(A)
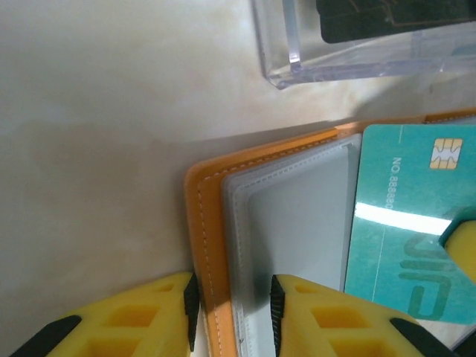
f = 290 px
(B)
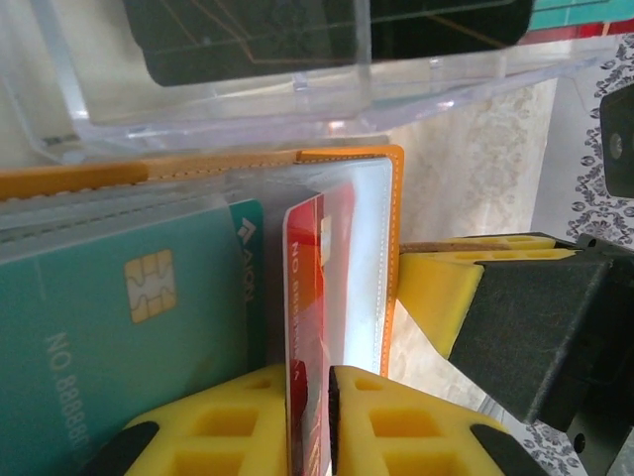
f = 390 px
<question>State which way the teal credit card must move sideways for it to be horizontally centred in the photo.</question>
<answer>right</answer>
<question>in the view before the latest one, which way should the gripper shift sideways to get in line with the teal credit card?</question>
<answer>right</answer>
